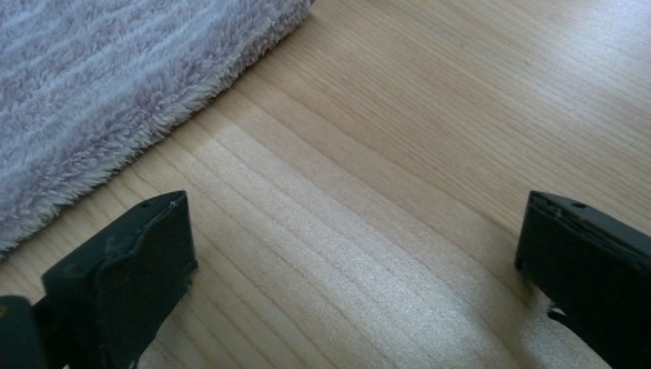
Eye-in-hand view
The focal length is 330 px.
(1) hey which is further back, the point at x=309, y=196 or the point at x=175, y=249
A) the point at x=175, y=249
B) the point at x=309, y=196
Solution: B)
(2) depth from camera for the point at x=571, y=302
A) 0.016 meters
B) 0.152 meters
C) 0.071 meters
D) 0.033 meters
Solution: C)
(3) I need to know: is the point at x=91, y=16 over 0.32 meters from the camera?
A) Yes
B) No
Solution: B)
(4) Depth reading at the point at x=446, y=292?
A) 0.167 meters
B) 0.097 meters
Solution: B)
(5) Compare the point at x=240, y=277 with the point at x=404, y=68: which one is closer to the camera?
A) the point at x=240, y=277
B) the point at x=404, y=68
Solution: A)
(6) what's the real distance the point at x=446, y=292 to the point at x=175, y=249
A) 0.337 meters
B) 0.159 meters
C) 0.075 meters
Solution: C)
